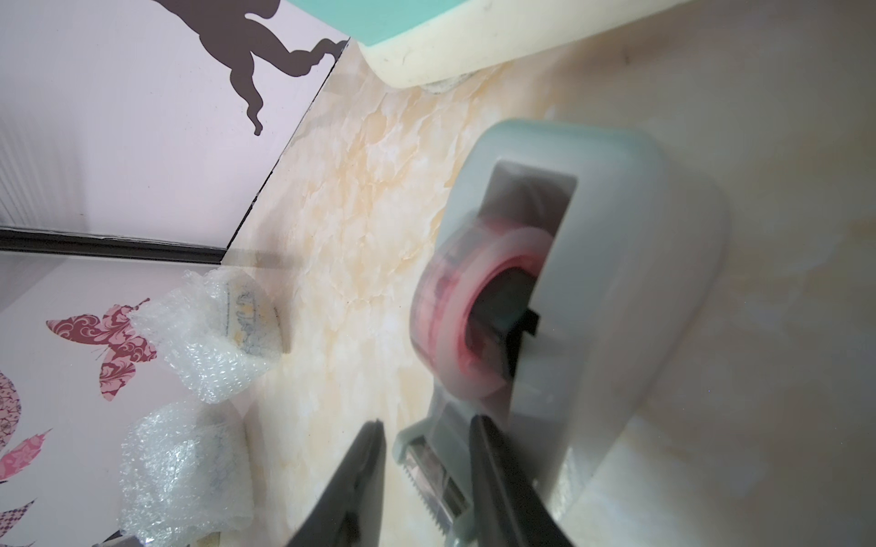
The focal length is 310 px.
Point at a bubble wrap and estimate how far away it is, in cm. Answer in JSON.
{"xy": [187, 481], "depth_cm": 35.3}
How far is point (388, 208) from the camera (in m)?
0.207
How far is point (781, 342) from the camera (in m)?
0.073
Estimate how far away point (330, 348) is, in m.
0.257
